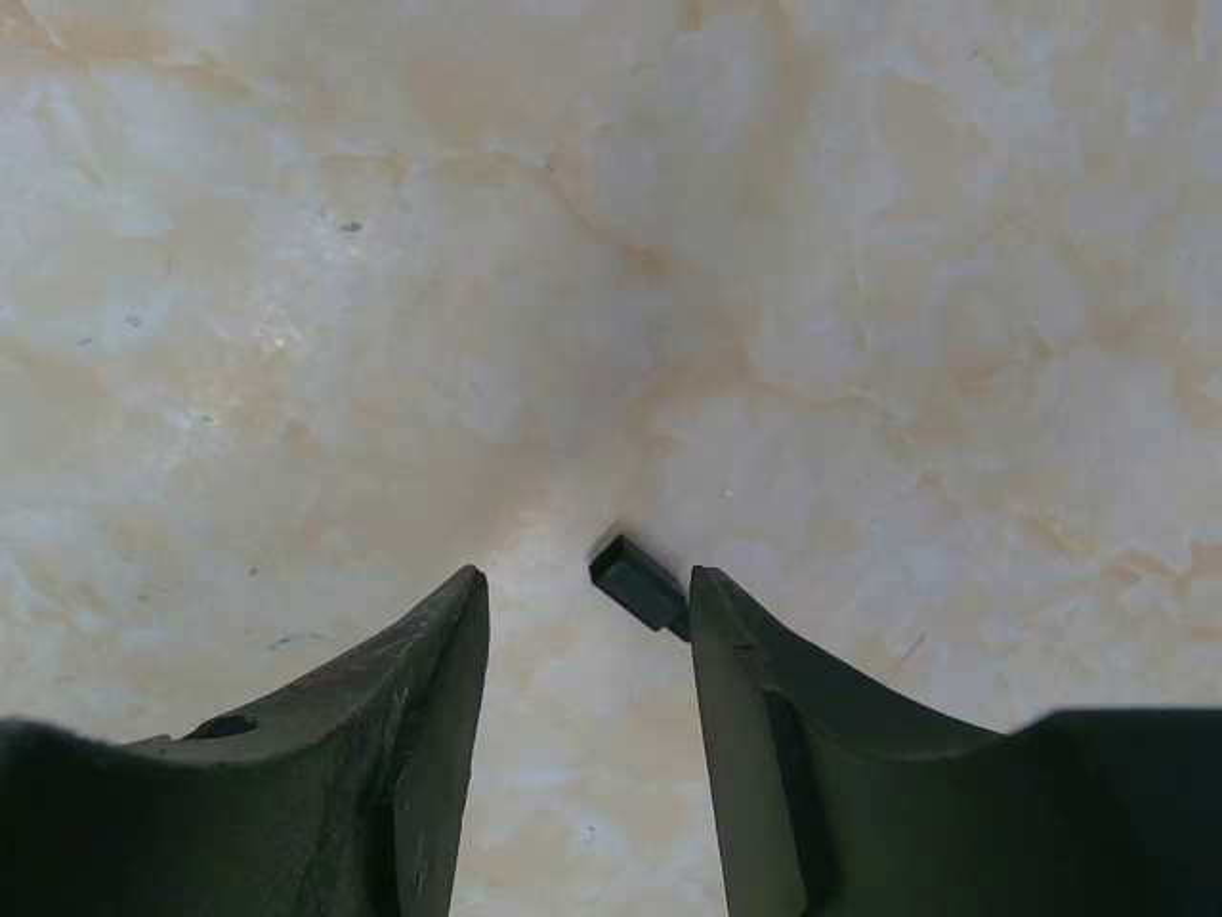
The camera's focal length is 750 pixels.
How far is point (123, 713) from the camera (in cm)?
20.3
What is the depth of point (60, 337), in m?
0.168
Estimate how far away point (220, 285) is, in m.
0.168
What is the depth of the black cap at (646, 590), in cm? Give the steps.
Physical span ≈ 1.4 cm
Edges: (631, 611), (663, 569)
Span in the image = √((663 − 631)² + (611 − 569)²) = 53 px
Distance = focal length × physical span / span in the image = 750 × 1.4 / 53 = 19.8 cm
